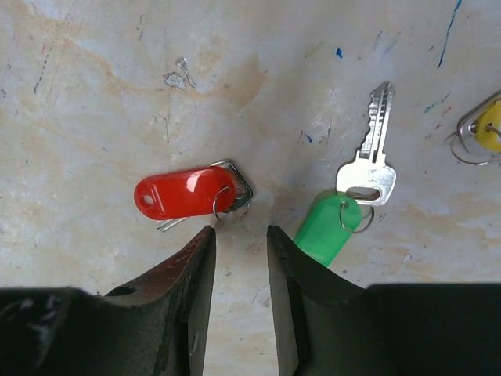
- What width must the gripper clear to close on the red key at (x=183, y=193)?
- Around 2.1 centimeters.
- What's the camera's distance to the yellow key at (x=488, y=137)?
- Around 12.1 centimeters.
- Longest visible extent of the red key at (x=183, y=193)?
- Around 4.9 centimeters.
